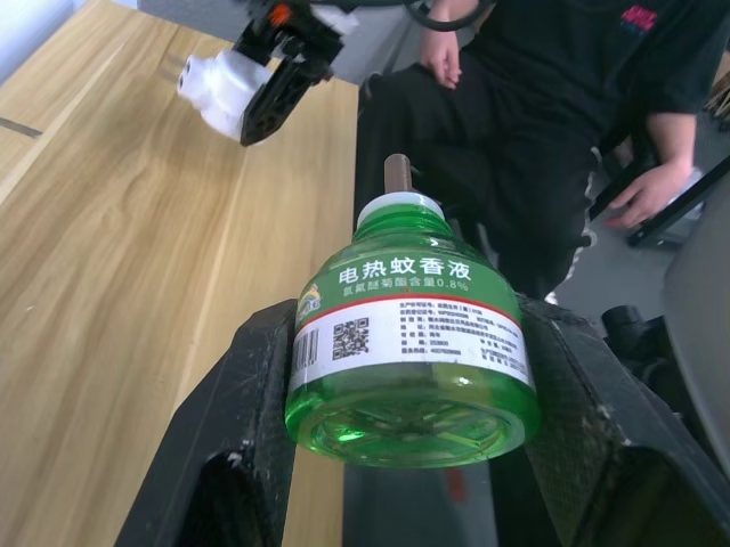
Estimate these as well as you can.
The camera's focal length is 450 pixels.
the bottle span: 5.7 centimetres.
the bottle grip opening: 3.8 centimetres.
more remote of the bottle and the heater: The heater.
